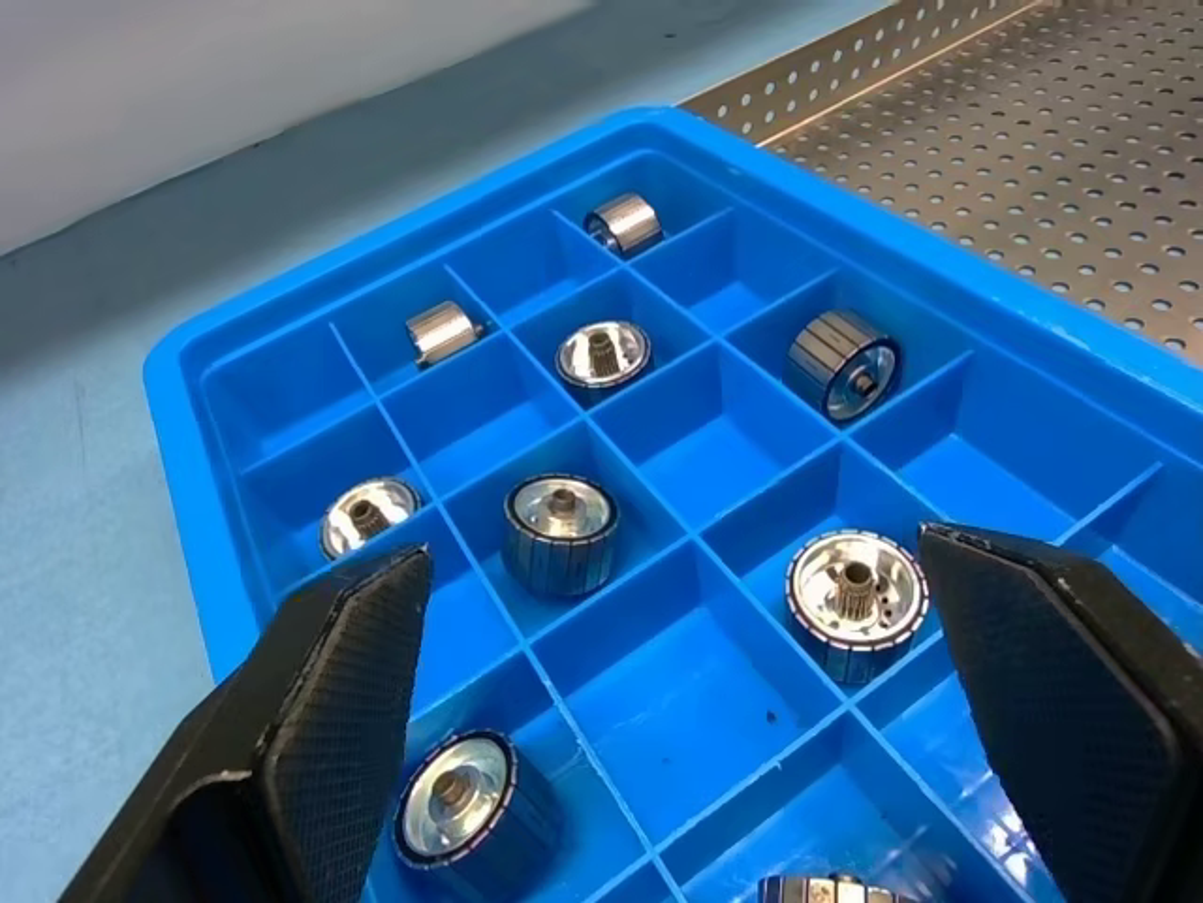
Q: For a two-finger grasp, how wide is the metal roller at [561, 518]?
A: 3.2 centimetres
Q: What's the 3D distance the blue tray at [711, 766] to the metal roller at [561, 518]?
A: 7.9 centimetres
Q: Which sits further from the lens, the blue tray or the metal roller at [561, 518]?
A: The metal roller
